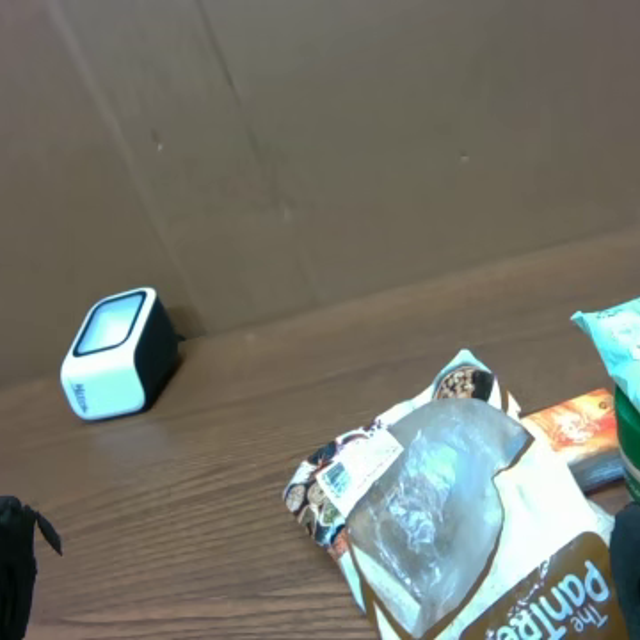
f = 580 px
<question>To fix the centring error on the scanner, should the camera be rotated right or left?</question>
<answer>Left.</answer>
<question>If the photo were rotated 180 degrees, which side would the snack bag at [473, 507] end up on, left or right?</question>
<answer>Left.</answer>
